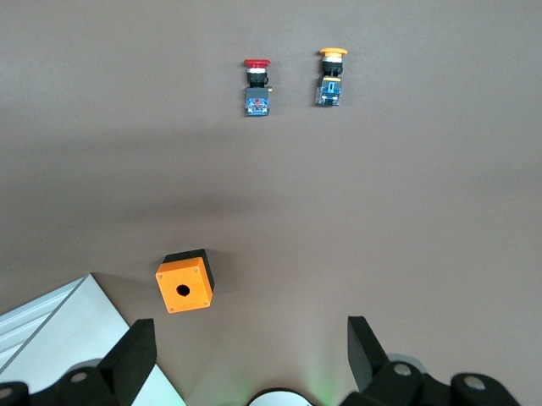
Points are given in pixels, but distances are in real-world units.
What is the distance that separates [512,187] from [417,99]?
9.18 inches

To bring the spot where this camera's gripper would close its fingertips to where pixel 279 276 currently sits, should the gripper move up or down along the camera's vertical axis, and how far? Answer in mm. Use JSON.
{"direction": "down", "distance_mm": 71}

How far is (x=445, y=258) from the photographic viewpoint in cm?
59.3

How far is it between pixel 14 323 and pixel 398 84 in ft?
2.357

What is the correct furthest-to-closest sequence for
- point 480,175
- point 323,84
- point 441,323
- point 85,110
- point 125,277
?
point 441,323 > point 125,277 > point 480,175 > point 85,110 > point 323,84

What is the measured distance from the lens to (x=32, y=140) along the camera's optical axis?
50.5 cm

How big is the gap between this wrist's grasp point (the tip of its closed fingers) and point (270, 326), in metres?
0.501

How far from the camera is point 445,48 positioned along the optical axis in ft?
1.568

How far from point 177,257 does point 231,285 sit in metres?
0.112

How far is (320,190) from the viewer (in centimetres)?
54.5

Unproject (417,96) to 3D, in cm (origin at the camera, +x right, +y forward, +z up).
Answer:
(22.2, 49.9, 16.6)

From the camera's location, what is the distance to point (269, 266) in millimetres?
589

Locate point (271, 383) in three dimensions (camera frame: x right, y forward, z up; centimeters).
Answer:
(-0.3, 68.0, -37.5)

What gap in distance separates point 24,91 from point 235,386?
25.59 inches

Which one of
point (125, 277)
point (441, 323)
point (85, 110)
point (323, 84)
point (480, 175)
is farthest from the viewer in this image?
point (441, 323)

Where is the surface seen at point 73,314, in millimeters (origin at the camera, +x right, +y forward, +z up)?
(-309, 502, -170)

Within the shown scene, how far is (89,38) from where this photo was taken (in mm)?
461

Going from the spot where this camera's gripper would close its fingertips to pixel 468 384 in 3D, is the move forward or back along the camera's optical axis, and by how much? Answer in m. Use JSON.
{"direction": "back", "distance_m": 0.069}

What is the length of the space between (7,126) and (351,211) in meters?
0.559

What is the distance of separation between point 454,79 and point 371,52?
0.448 ft

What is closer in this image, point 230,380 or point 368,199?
point 368,199

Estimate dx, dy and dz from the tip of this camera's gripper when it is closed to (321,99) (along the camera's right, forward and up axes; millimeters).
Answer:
(80, 305, 210)

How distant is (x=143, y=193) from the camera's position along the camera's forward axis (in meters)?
0.538

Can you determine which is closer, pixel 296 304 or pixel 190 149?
pixel 190 149

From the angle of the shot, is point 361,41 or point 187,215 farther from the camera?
point 187,215

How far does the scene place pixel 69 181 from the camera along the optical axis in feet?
1.732

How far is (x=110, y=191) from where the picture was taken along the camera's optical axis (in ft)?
1.756
